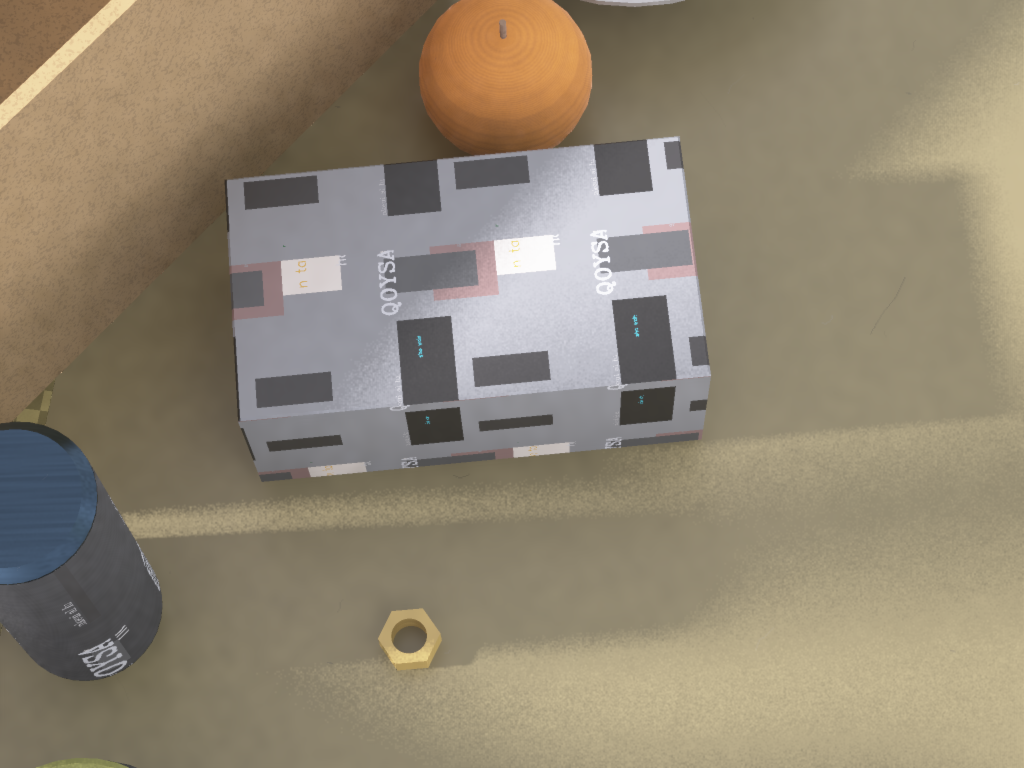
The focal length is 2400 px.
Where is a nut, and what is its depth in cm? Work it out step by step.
Position in the image: (401, 622)
Edges: (379, 642), (440, 636)
Size in the image = √((440 - 379)² + (642 - 636)²) = 61 px
True size ≈ 2.2 cm
Distance from the camera = focal length × true size / size in the image = 2400 × 2.2 / 61 = 86.6 cm
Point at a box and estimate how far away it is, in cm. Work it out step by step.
Position in the image: (466, 309)
Edges: (233, 331), (698, 287)
Size in the image = √((698 - 233)² + (331 - 287)²) = 467 px
True size ≈ 16.2 cm
Distance from the camera = focal length × true size / size in the image = 2400 × 16.2 / 467 = 83.3 cm
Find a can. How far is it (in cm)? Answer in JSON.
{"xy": [69, 561], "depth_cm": 74.0}
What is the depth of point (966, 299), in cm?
90.1
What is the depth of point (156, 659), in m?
0.860
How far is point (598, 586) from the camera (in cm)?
86.6
